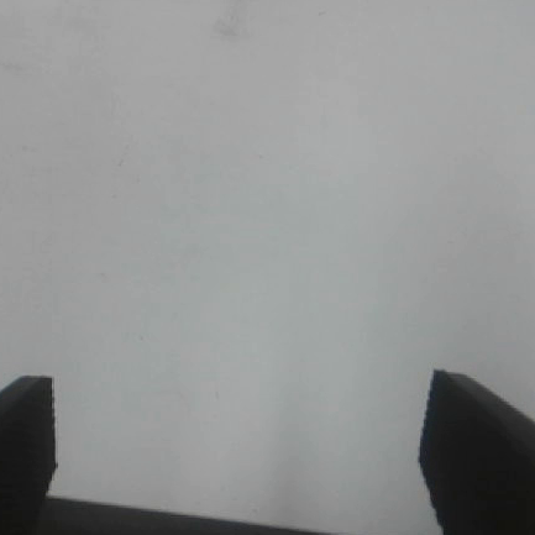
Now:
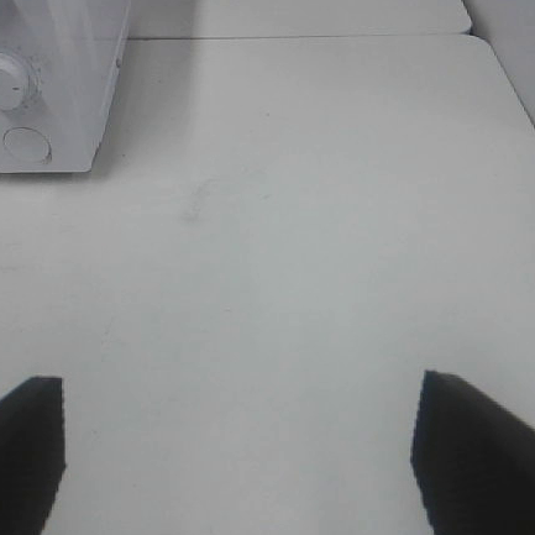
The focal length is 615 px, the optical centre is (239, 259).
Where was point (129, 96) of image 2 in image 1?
out of view
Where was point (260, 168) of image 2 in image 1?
out of view
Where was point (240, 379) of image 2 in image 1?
[262, 240]
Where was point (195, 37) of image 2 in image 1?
out of view
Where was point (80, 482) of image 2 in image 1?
[83, 328]
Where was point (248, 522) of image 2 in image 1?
[254, 391]
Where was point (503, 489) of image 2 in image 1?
on the gripper
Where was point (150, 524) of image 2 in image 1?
[153, 380]
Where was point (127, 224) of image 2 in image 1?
[150, 31]
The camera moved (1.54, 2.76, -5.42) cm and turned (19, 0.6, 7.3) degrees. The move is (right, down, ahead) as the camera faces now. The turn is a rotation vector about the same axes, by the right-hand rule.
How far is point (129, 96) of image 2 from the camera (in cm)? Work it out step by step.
Match in image 1: out of view, so can't triangulate
Depth by eye ≈ 62.0 cm
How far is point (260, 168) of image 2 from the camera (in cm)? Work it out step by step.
Match in image 1: out of view, so can't triangulate
Depth by eye ≈ 54.5 cm
